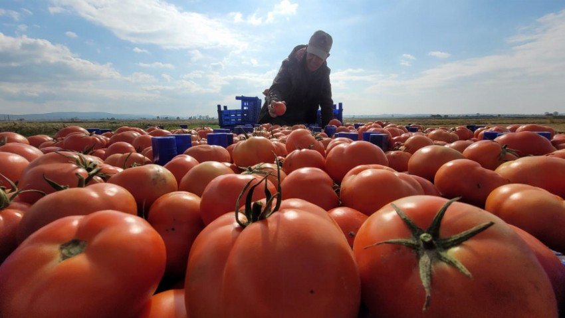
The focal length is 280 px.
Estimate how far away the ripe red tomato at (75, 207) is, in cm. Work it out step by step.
Edges: (17, 228), (135, 198)
True size ≈ 10.3 cm
Size in pixels = √((135 − 17)² + (228 − 198)²) = 122 px
Depth = focal length × true size ÷ size in pixels = 280 × 10.3 ÷ 122 = 23.6 cm
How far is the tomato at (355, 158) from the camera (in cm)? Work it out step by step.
Edges: (324, 169), (382, 150)
True size ≈ 9.3 cm
Size in pixels = √((382 − 324)² + (169 − 150)²) = 61 px
Depth = focal length × true size ÷ size in pixels = 280 × 9.3 ÷ 61 = 42.7 cm
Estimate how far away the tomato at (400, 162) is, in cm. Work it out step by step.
Edges: (385, 154), (411, 154)
True size ≈ 5.0 cm
Size in pixels = 411 − 385 = 26 px
Depth = focal length × true size ÷ size in pixels = 280 × 5.0 ÷ 26 = 53.8 cm
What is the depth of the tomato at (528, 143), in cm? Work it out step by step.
Edges: (494, 139), (554, 149)
True size ≈ 11.2 cm
Size in pixels = √((554 − 494)² + (149 − 139)²) = 61 px
Depth = focal length × true size ÷ size in pixels = 280 × 11.2 ÷ 61 = 51.4 cm
